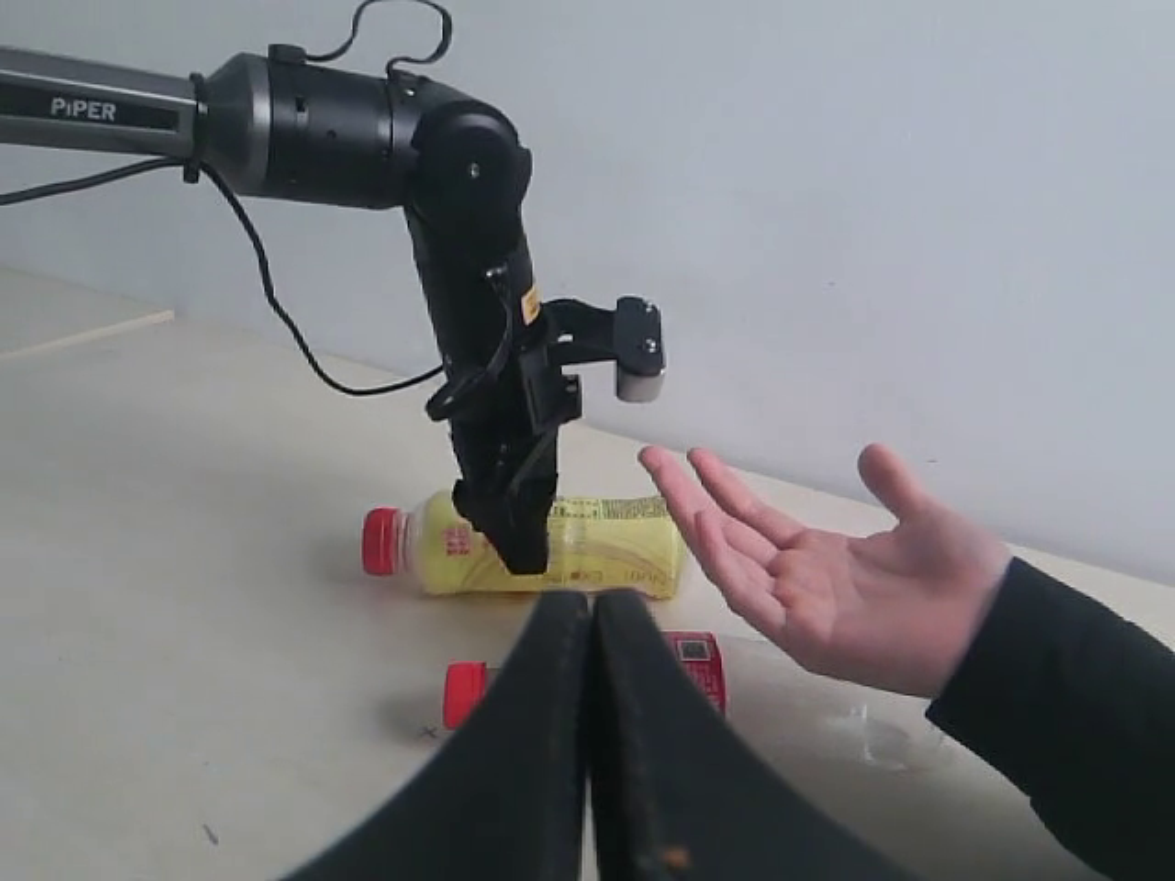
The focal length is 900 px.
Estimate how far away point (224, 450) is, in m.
0.725
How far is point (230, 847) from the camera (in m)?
0.385
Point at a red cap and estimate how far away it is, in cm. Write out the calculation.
Pixel: (380, 524)
Endpoints: (381, 509), (381, 575)
Apparent size = 575 − 509 = 66 px
Actual size ≈ 3.9 cm
Distance from the camera = focal length × actual size ÷ apparent size = 900 × 3.9 ÷ 66 = 53.2 cm
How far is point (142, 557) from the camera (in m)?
0.581
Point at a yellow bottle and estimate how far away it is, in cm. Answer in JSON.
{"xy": [610, 542], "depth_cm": 53.1}
